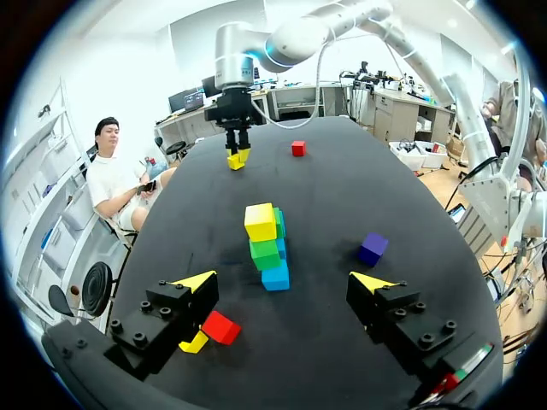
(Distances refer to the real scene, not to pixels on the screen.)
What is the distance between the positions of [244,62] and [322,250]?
0.42 metres

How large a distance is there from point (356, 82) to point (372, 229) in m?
2.50

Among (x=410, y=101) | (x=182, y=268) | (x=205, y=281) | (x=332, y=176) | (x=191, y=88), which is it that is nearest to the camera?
(x=205, y=281)

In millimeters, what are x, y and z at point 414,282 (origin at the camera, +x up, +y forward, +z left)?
(-104, 187, -188)

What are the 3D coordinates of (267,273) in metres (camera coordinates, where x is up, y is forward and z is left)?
(-0.078, 0.206, 0.018)

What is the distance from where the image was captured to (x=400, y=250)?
22.9 centimetres

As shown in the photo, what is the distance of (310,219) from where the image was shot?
302 mm

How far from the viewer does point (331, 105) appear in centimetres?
247.0

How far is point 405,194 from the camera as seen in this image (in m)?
0.31

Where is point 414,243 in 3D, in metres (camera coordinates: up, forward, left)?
(-0.055, 0.232, -0.215)

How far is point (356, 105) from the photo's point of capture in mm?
2181

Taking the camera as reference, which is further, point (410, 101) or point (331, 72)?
point (331, 72)

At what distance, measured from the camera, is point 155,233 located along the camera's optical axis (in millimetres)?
324

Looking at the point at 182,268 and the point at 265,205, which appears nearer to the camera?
the point at 265,205

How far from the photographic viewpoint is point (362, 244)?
0.714 ft

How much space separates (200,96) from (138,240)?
8.578 feet

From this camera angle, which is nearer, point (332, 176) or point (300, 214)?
point (300, 214)

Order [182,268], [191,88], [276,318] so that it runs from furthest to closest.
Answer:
[191,88] > [182,268] > [276,318]

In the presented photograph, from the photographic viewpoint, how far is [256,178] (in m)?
0.41

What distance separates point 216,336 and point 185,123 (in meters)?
3.32

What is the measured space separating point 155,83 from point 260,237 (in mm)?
3350

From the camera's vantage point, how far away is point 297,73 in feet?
7.38

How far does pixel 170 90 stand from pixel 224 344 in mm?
3632
